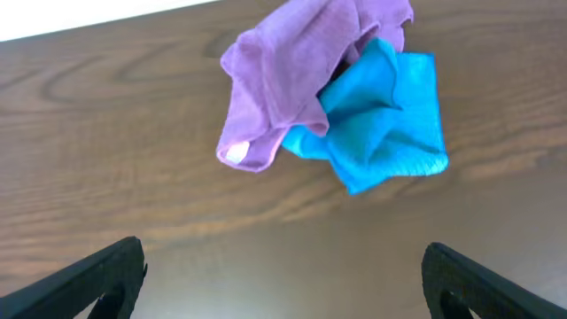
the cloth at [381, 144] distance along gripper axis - 9 inches
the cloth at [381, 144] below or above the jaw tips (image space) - above
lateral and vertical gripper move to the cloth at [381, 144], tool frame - 4 inches right / 2 inches down
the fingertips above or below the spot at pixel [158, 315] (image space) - above
